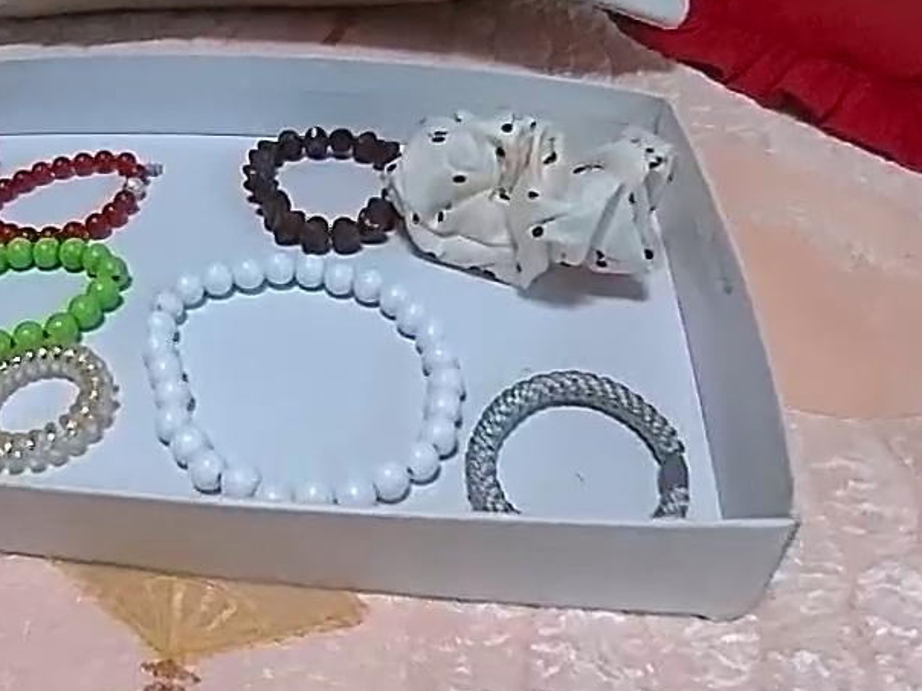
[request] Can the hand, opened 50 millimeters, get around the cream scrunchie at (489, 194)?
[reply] Nope.
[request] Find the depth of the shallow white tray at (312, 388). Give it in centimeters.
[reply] 24.4 centimeters.
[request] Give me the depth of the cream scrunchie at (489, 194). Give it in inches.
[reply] 10.6 inches.
